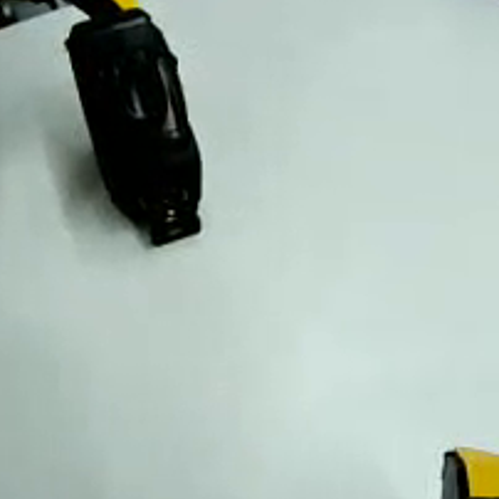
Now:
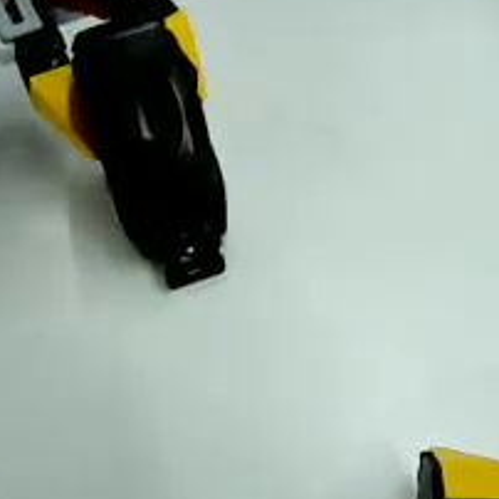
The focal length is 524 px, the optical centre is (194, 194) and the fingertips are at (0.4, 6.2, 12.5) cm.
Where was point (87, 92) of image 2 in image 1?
[86, 77]
